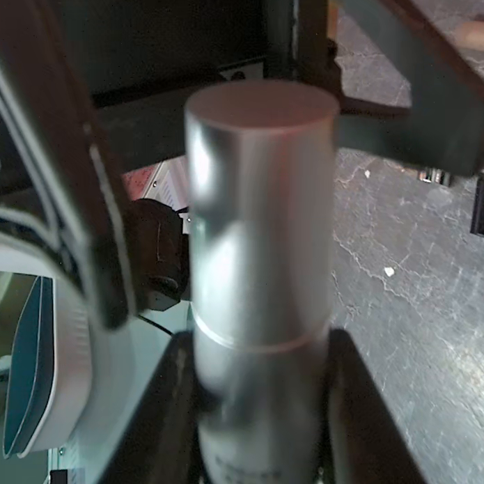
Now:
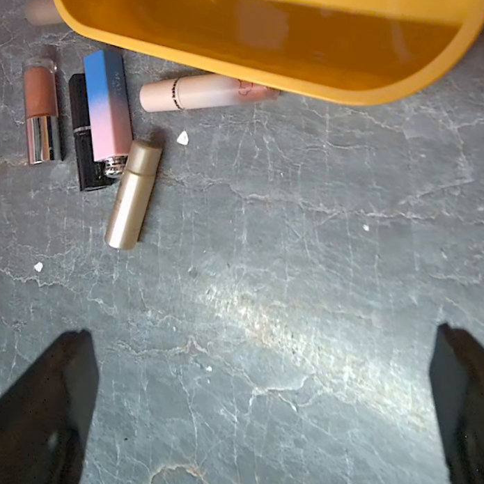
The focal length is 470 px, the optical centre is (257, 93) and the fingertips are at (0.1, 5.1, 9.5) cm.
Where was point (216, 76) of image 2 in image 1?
out of view
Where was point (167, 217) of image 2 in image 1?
out of view
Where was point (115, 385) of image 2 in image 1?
[442, 438]
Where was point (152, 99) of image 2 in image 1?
out of view
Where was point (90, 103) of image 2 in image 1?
out of view
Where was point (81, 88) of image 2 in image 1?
out of view
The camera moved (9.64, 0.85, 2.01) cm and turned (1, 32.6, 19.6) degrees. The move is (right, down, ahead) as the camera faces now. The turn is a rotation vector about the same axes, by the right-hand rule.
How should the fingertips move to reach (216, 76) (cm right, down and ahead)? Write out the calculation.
Same point in image 1: out of view, so can't triangulate
Depth ≈ 27.8 cm
Right of the camera = (x − centre x) × depth / focal length = (216 − 257) × 27.8 / 470 = -2.4 cm
Down from the camera = (y − centre y) × depth / focal length = (76 − 93) × 27.8 / 470 = -1.0 cm
Offset = (right, down, depth) − fingertips = (-2.4, -1.0, 27.8) − (0.1, 5.1, 9.5) = (-2.5, -6.1, 18.3) cm
Between the fingers? no
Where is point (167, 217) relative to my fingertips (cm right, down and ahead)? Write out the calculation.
Same point in image 1: out of view, so can't triangulate
Depth ≈ 30.4 cm
Right of the camera ≈ -5.8 cm
Down from the camera ≈ 7.5 cm
Offset = (right, down, depth) − fingertips = (-5.8, 7.5, 30.4) − (0.1, 5.1, 9.5) = (-5.9, 2.4, 20.9) cm
Between the fingers? no
